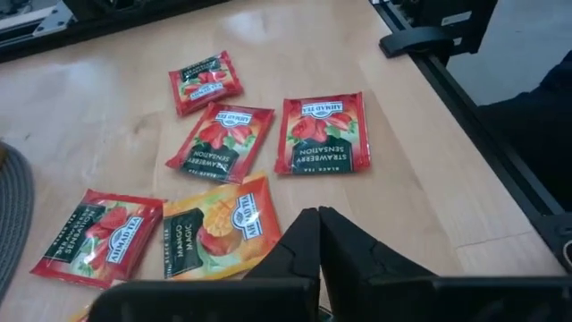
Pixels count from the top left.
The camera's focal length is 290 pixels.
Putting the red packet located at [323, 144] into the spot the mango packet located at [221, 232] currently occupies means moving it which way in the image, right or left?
left
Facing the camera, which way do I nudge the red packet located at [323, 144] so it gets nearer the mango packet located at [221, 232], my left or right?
right
